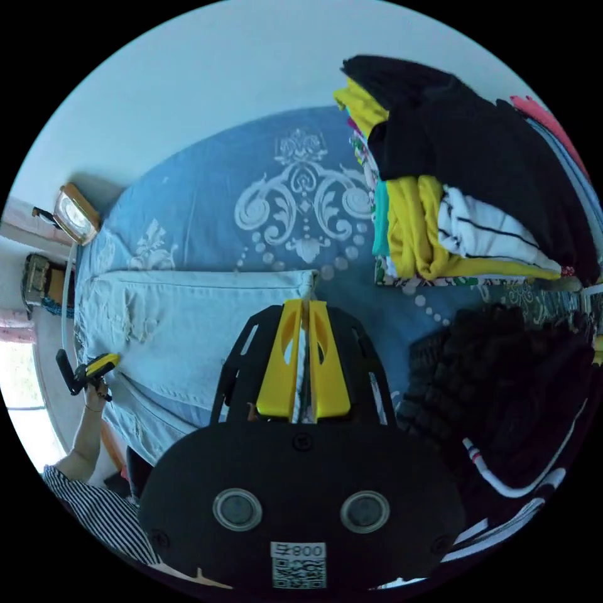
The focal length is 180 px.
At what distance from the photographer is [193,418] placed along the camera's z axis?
0.275 m

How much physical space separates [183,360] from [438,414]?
412 mm

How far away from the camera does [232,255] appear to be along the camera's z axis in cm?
28.2

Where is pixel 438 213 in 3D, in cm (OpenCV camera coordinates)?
(10.9, -7.5, 10.4)

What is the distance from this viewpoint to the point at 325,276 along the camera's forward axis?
24.9 cm

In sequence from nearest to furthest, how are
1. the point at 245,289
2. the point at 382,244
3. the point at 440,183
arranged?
the point at 440,183, the point at 382,244, the point at 245,289

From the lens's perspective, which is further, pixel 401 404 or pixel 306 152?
pixel 306 152

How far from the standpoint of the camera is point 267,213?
0.276m

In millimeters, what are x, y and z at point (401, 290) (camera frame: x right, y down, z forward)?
(140, -23, 227)

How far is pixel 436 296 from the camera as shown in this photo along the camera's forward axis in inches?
8.51

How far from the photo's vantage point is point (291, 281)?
25.8 centimetres

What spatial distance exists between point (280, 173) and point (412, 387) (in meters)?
0.412

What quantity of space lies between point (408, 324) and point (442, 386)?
3.85 inches

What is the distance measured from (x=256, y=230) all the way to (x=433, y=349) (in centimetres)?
31.6

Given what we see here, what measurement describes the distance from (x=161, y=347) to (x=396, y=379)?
44.4cm

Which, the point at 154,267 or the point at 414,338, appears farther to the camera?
the point at 154,267

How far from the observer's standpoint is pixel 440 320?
213 mm

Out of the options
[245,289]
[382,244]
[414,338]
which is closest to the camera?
[382,244]

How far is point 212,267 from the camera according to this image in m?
0.289

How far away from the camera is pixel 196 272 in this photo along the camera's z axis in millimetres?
291

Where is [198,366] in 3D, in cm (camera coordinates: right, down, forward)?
(-18.9, 10.8, 27.6)

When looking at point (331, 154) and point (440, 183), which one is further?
point (331, 154)

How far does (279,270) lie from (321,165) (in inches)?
8.65
